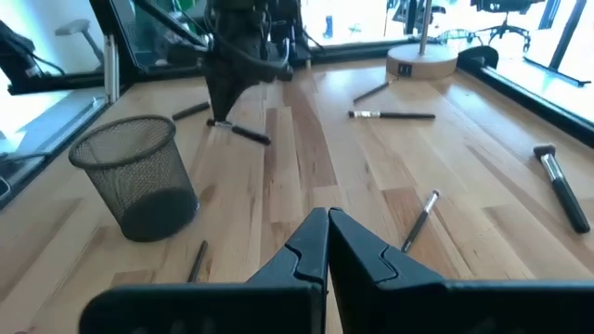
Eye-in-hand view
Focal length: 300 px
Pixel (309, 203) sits 326 mm from the camera.
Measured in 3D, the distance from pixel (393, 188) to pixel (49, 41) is 867 mm.
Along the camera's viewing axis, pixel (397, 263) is 66 mm out.
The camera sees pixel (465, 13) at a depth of 3127 mm.
